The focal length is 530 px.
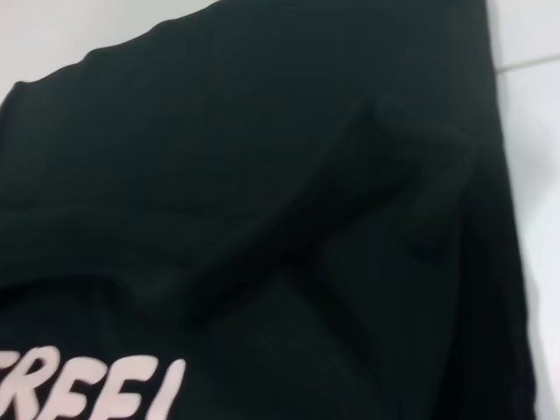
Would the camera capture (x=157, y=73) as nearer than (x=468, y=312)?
No

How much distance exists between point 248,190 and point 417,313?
14.6 cm

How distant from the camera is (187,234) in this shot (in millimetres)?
345

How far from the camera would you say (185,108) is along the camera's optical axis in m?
0.44

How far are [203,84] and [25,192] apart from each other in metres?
0.19

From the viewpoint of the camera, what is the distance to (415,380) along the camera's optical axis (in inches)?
8.87

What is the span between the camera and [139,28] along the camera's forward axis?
0.59m

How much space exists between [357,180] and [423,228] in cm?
5.3

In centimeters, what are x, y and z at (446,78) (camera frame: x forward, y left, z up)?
(32.3, -9.7, 8.1)

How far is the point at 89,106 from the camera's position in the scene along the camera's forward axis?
0.52m

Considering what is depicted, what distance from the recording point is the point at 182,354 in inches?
11.25

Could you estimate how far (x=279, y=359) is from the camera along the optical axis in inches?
10.14

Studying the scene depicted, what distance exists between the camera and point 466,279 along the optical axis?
243 mm

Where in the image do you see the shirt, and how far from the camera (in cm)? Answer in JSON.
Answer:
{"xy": [219, 157], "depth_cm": 38.0}

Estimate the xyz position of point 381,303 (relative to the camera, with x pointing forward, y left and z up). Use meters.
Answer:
(0.252, -0.046, -0.043)

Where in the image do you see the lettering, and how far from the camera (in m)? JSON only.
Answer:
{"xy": [110, 403], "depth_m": 0.287}

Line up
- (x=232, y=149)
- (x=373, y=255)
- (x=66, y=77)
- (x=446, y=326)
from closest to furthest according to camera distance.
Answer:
1. (x=446, y=326)
2. (x=373, y=255)
3. (x=232, y=149)
4. (x=66, y=77)

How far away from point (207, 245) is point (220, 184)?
0.176 feet
